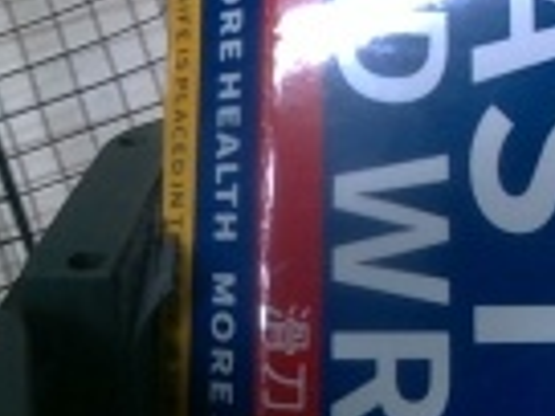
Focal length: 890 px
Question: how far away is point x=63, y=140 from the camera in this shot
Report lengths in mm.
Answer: 323 millimeters

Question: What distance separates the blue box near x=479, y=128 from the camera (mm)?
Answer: 81 millimeters

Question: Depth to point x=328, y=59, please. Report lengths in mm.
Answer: 80 millimeters

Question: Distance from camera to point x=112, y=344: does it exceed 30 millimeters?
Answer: Yes

